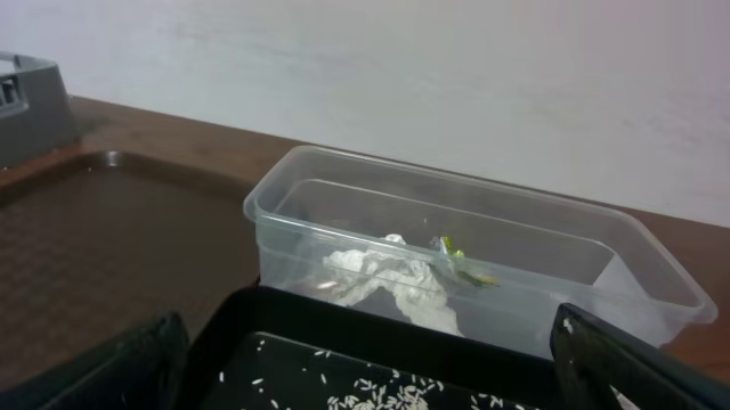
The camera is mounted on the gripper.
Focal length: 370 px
Input: In 3D, how far are the fingertips from the black tray at (282,337)? Roughly is fine. Write numbers in words.
Output: eight inches
